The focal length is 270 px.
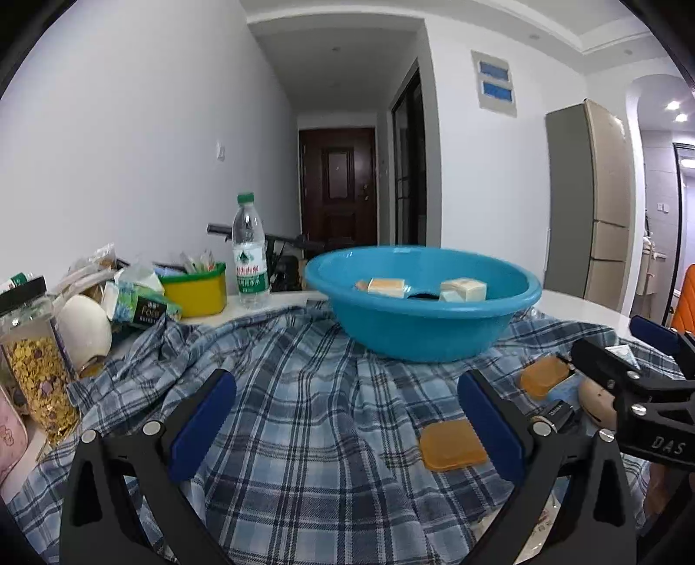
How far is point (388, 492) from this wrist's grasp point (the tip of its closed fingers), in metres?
0.099

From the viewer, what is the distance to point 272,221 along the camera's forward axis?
2389 mm

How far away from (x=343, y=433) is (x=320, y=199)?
4.248m

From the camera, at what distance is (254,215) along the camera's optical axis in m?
0.455

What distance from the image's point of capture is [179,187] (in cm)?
83.0

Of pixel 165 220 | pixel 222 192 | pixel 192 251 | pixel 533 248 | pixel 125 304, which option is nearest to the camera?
pixel 125 304

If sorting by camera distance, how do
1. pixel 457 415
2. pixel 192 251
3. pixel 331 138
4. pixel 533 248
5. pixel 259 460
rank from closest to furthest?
1. pixel 259 460
2. pixel 457 415
3. pixel 192 251
4. pixel 533 248
5. pixel 331 138

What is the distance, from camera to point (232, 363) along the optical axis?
0.274 metres

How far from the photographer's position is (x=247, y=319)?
34.1cm

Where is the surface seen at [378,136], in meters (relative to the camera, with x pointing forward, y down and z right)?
(3.597, -2.413, 0.471)

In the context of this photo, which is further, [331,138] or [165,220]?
[331,138]

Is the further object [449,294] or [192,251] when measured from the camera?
[192,251]

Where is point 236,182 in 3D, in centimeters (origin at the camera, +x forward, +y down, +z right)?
(145.2, -68.6, -68.6)

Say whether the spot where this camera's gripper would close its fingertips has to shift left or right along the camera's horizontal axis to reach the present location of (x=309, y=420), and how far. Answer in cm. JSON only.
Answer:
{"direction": "left", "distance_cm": 3.5}

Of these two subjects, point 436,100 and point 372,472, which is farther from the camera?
point 436,100

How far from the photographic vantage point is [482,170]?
1.447 metres

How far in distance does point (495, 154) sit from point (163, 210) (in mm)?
1874

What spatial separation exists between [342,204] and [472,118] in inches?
116.19

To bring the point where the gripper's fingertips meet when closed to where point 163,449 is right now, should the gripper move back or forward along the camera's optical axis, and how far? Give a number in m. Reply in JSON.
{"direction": "back", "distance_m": 0.075}

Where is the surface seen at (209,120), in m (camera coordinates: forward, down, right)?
(0.969, -0.843, -0.673)

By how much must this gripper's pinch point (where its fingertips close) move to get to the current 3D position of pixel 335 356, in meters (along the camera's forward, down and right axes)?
(0.201, 0.046, -0.015)

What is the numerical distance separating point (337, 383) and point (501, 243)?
1778mm

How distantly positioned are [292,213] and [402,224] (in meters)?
1.507

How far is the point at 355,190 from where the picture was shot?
405.2 centimetres

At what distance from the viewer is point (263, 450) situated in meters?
0.185

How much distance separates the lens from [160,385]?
21.2 cm

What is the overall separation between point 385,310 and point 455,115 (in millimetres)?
1720
